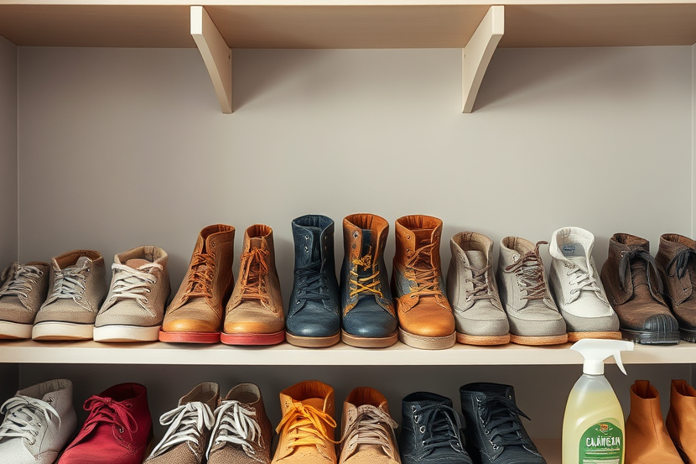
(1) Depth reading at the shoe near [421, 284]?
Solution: Its depth is about 1.33 m.
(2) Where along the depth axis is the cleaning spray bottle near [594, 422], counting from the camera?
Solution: It's 1.22 m away.
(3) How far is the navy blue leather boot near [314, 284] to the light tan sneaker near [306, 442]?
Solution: Just about 0.26 m.
